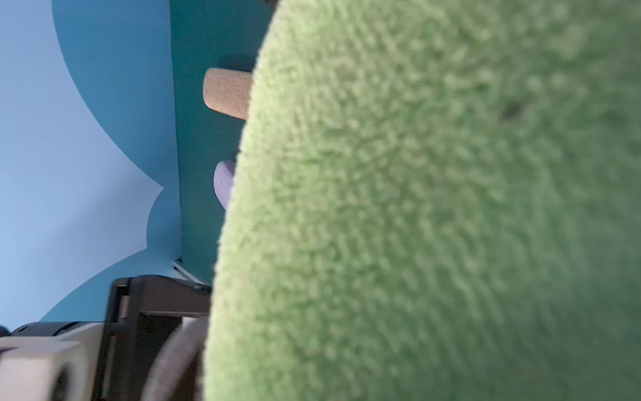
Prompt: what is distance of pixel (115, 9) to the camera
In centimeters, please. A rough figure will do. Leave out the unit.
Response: 68

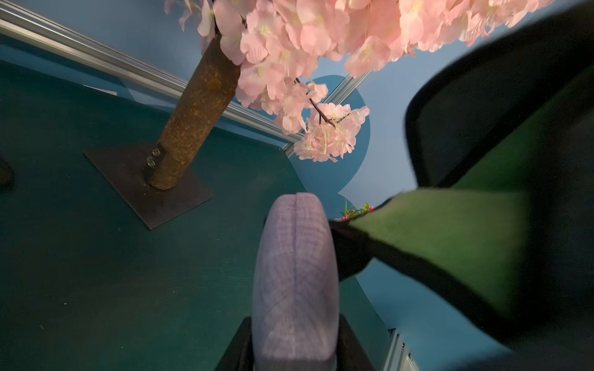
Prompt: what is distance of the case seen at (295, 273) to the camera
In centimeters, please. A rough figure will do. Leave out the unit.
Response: 7

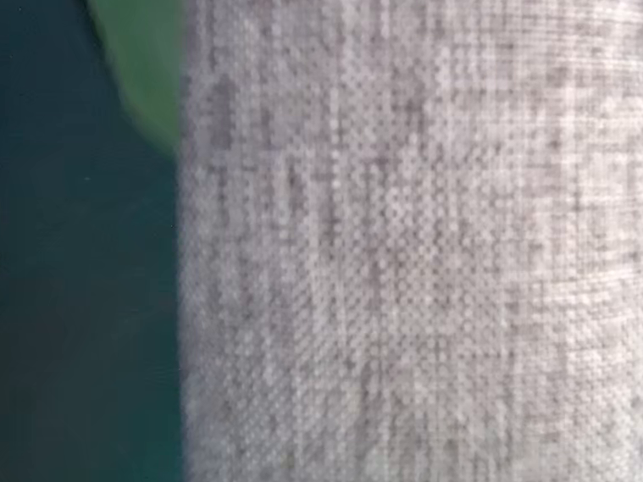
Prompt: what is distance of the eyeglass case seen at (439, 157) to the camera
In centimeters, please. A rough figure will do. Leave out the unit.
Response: 5

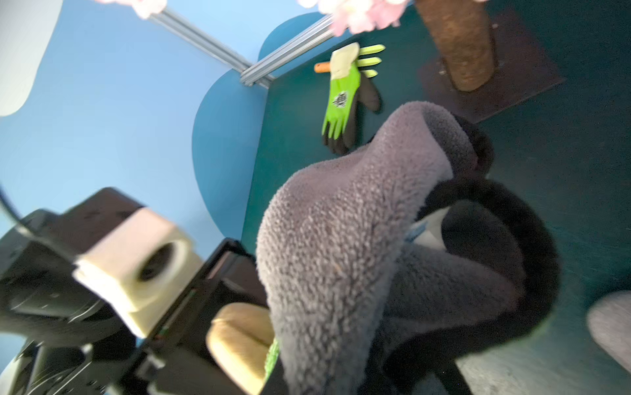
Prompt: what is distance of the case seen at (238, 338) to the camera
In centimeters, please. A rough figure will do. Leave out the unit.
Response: 11

